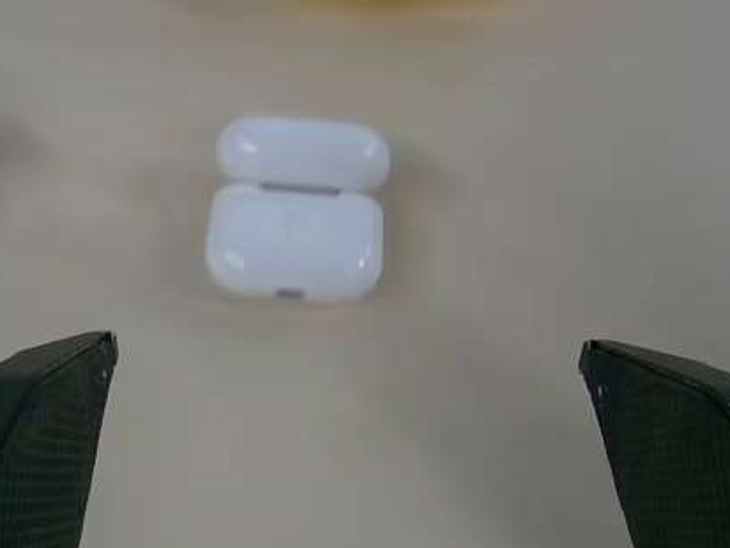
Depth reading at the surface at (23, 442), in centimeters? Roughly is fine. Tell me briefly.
Roughly 6 centimeters.
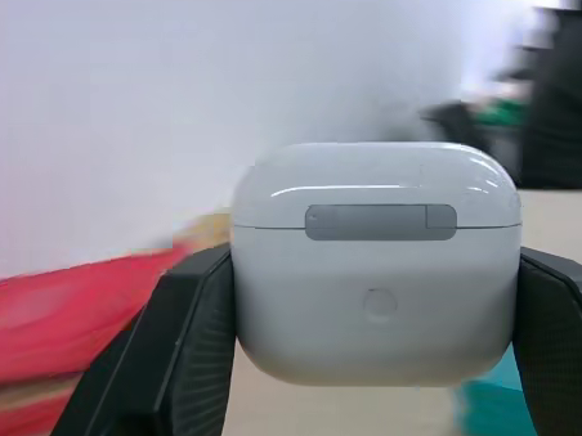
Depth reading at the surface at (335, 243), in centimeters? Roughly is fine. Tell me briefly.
Roughly 9 centimeters.
